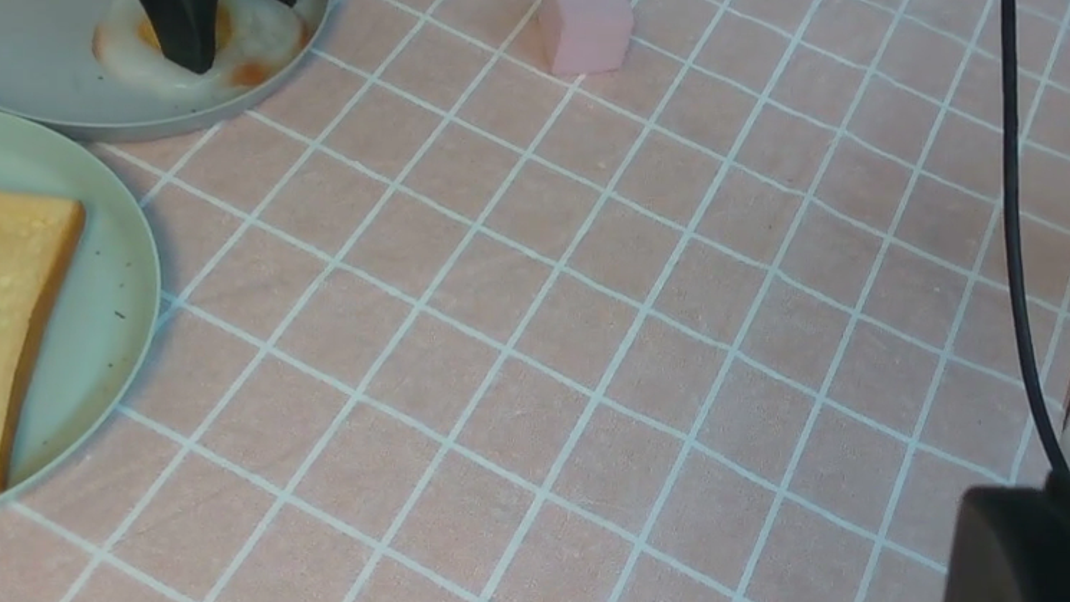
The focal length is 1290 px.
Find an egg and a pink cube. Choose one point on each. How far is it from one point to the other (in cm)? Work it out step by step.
Egg: pixel (257, 23), depth ≈ 59.4 cm
Pink cube: pixel (582, 2), depth ≈ 61.7 cm
Difference in the image plane ≈ 15.0 cm
Depth difference = 61.7 − 59.4 = 2.3 cm
Distance = √(difference in the image plane² + depth difference²) = √(15.0² + 2.3²) = 15.2 cm
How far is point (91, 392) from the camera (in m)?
0.485
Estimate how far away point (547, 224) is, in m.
0.579
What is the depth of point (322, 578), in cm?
45.9
